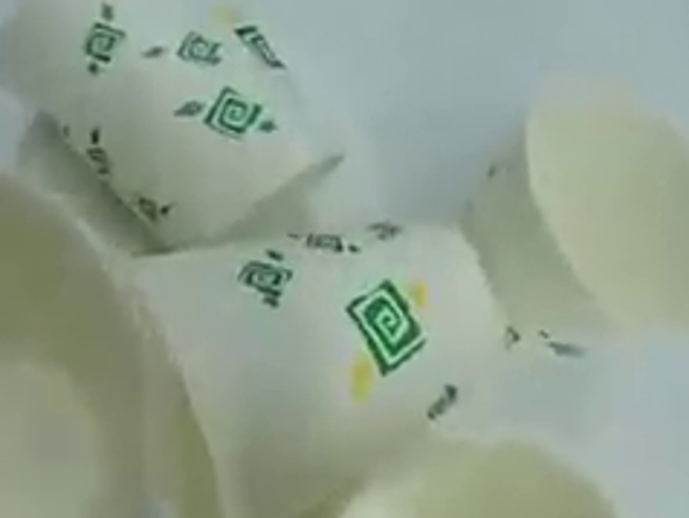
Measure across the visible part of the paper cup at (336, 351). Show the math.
Real size: about 5.1 cm
Edge pixels: (295, 234), (375, 461)
Size in pixels = sqrt((375 - 295)^2 + (461 - 234)^2) = 241 px
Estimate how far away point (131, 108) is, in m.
0.14
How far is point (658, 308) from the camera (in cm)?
12.0
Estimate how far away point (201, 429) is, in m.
0.11
